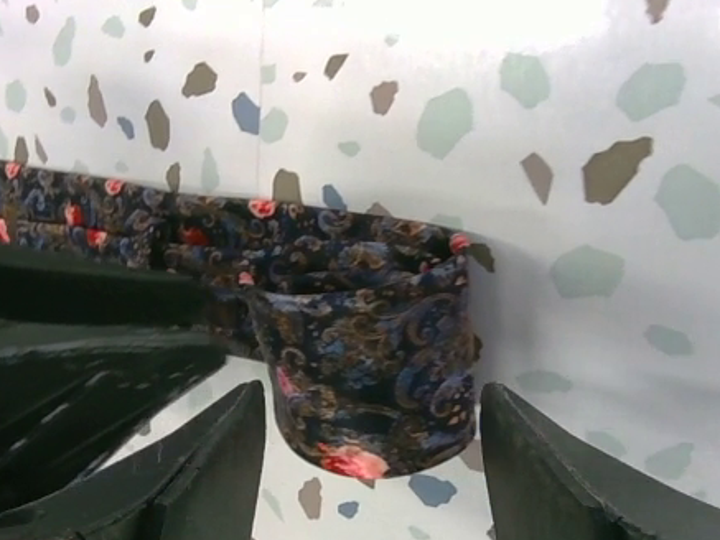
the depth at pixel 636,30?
15.4 centimeters
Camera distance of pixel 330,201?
21.9 centimeters
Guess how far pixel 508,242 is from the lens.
18.3 centimeters
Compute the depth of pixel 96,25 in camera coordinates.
27.3 centimeters
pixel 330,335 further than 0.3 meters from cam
no
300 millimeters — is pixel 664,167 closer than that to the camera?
yes
